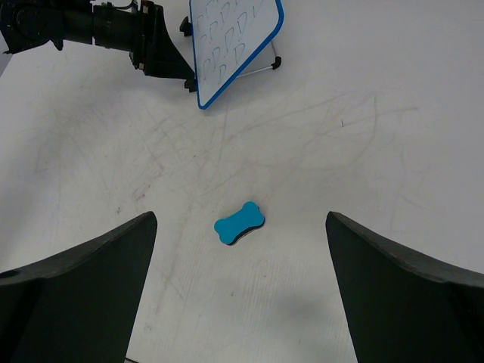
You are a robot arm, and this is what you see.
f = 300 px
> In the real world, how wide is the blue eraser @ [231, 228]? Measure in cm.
3.4 centimetres
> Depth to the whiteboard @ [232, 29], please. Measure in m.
0.459 metres
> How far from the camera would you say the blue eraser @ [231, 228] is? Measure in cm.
43.3 centimetres
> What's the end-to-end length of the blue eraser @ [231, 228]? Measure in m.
0.070 metres
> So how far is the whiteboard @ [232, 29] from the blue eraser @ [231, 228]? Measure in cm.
30.8 centimetres
